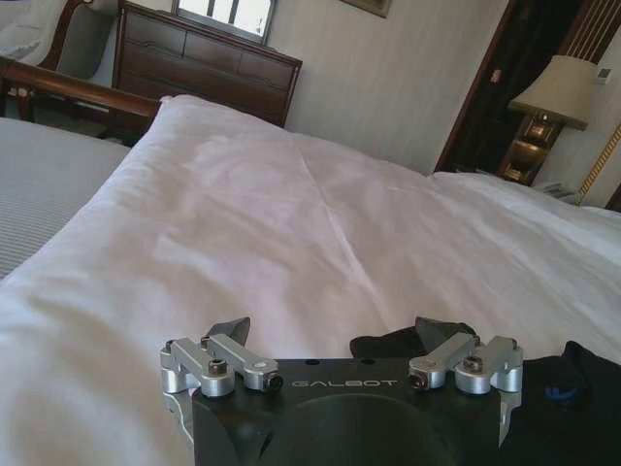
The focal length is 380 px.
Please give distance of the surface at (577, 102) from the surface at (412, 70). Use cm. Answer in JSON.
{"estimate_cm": 147.1}
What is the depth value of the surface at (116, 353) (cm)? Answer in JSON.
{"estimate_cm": 23.0}
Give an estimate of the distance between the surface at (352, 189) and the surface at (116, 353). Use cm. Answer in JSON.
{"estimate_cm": 58.5}
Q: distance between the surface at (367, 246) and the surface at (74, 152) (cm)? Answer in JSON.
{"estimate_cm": 85.1}
